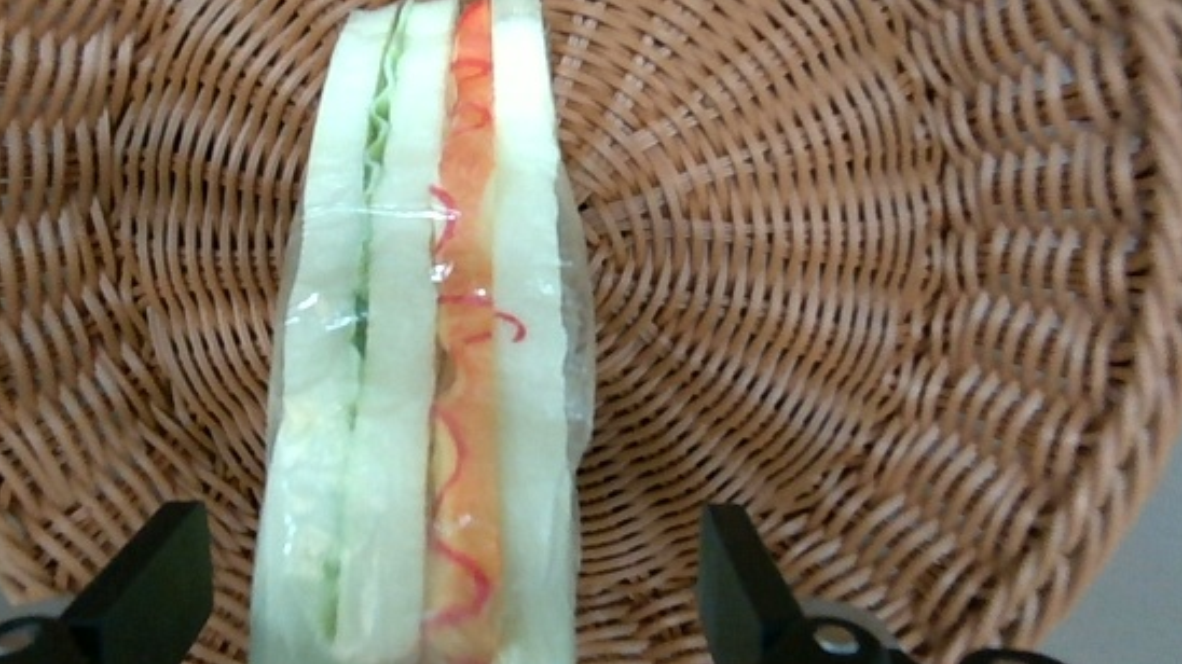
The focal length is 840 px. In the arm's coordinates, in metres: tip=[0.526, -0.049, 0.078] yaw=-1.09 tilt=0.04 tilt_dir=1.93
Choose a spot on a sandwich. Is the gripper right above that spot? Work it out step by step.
Sandwich: pixel (425, 389)
Going straight down, the gripper lands at: (461, 518)
Error right in the picture ≈ -0.003 m
Error up in the picture ≈ 0.033 m
Picture right, in the arm's axes = (cos(yaw), sin(yaw)) = (cos(-1.09), sin(-1.09)) = (0.462, -0.887)
Picture up, in the arm's axes = (-sin(yaw), cos(yaw)) = (0.887, 0.462)
Move = error right × picture right + error up × picture up = -0.003 × (0.462, -0.887) + 0.033 × (0.887, 0.462) = (0.028, 0.018) m
New position = tip + move = (0.526, -0.049) + (0.028, 0.018) = (0.554, -0.031) m
Length of the move = √(0.028² + 0.018²) = 0.033 m
Lined up (within 0.02 m)? 0.033 ≥ 0.02, so no
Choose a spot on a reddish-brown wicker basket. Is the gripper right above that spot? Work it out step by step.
Reddish-brown wicker basket: pixel (863, 151)
Going straight down, the gripper lands at: (461, 518)
Error right in the picture ≈ 0.095 m
Error up in the picture ≈ 0.068 m
Picture right, in the arm's axes = (cos(yaw), sin(yaw)) = (cos(-1.09), sin(-1.09)) = (0.462, -0.887)
Picture up, in the arm's axes = (-sin(yaw), cos(yaw)) = (0.887, 0.462)
Move = error right × picture right + error up × picture up = 0.095 × (0.462, -0.887) + 0.068 × (0.887, 0.462) = (0.104, -0.053) m
New position = tip + move = (0.526, -0.049) + (0.104, -0.053) = (0.630, -0.102) m
Length of the move = √(0.104² + (-0.053)²) = 0.117 m
Lined up (within 0.02 m)? 0.117 ≥ 0.02, so no
